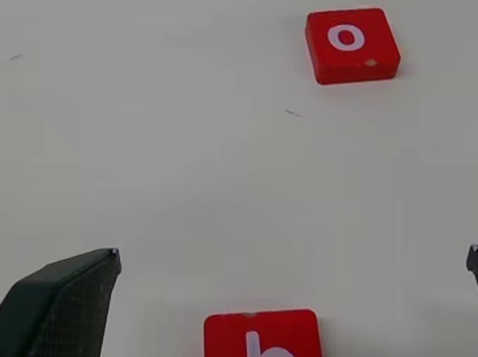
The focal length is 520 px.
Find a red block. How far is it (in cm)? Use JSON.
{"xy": [351, 45], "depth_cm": 19.0}
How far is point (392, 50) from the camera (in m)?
0.19
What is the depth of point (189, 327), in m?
0.15
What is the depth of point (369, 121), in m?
0.18
